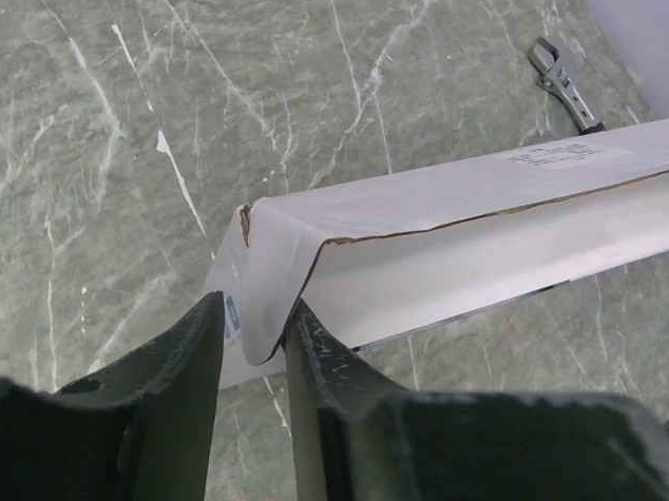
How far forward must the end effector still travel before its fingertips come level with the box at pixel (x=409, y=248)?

About 1 in.

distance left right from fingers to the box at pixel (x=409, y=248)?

From here, 2 in right.

